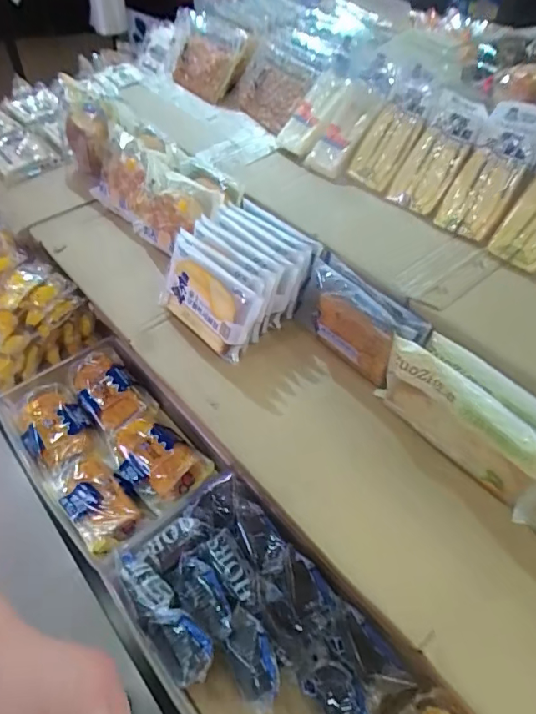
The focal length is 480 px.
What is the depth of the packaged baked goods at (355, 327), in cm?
56.7
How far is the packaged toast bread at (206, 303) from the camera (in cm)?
58.7
